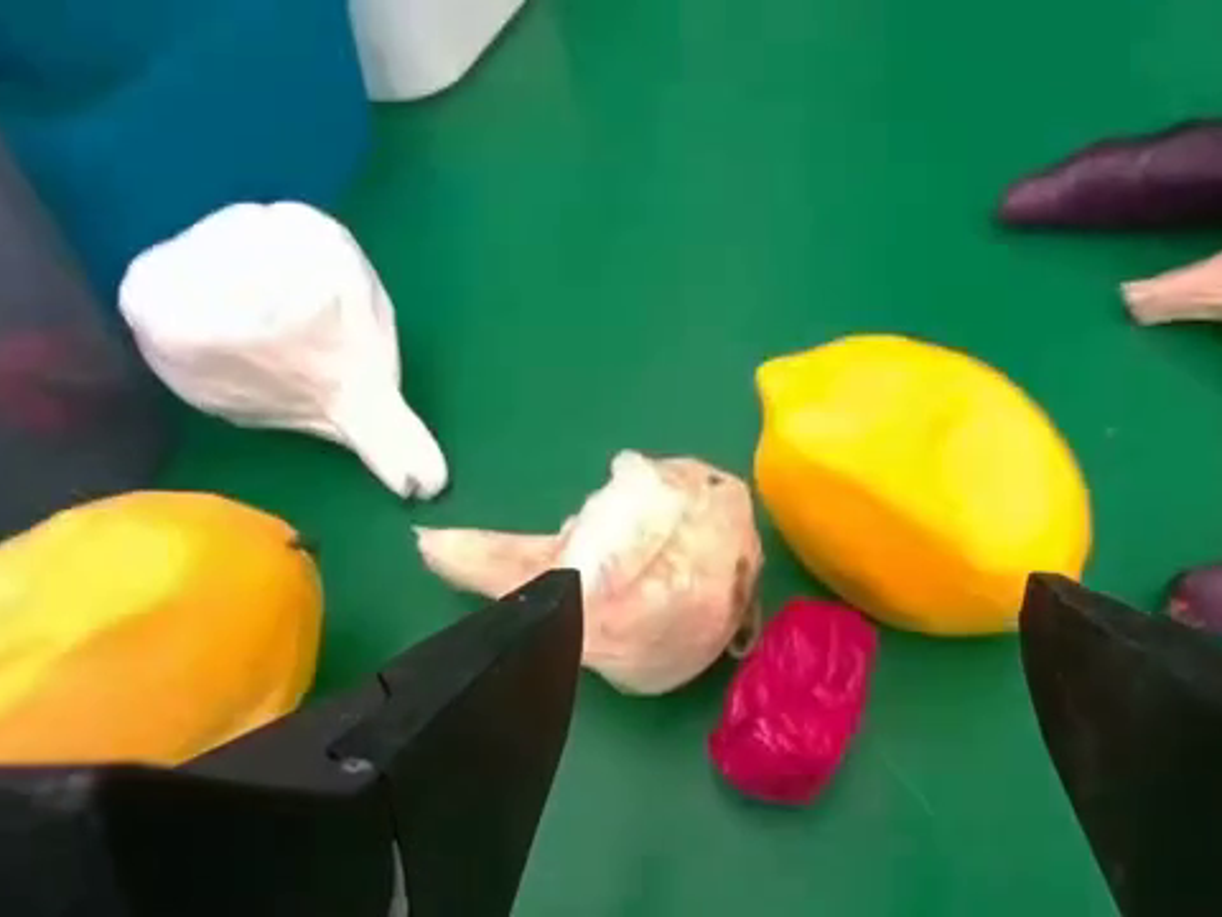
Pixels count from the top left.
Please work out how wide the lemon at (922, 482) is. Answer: 6.1 cm wide.
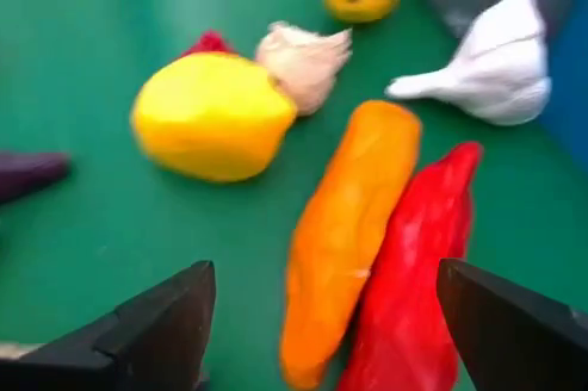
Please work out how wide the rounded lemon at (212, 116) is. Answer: 6.3 cm wide.
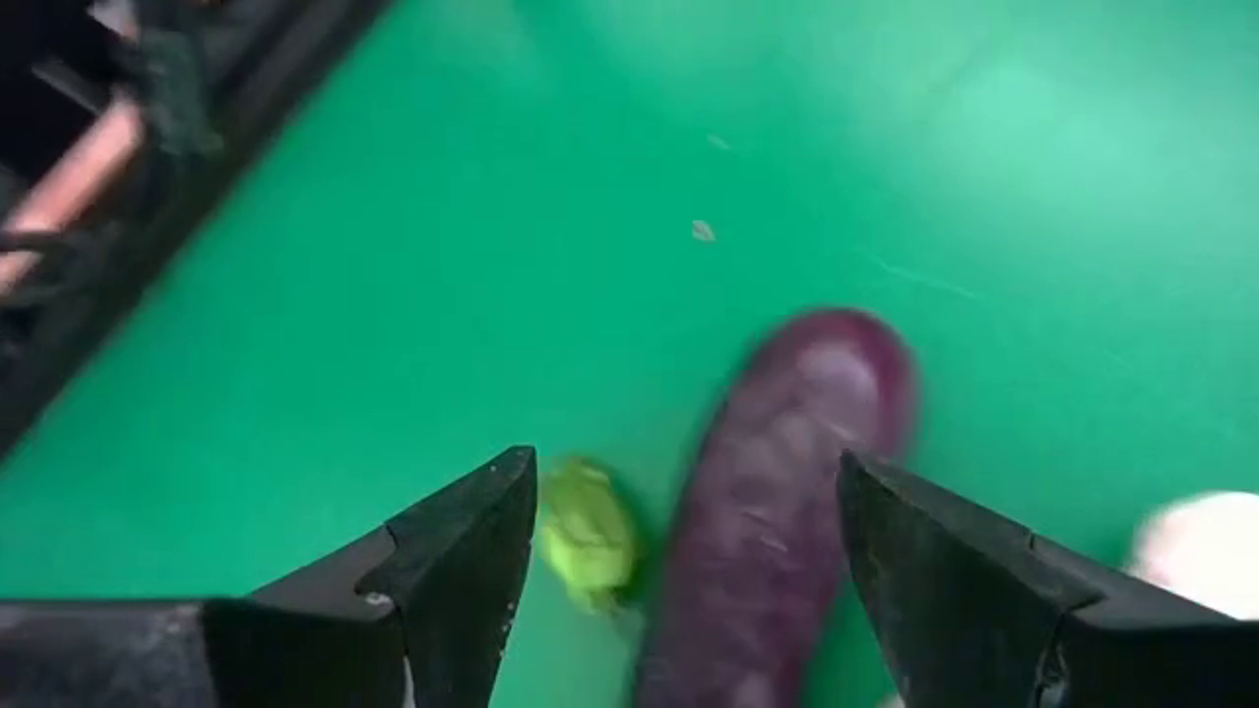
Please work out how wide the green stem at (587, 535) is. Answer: 2.3 cm wide.
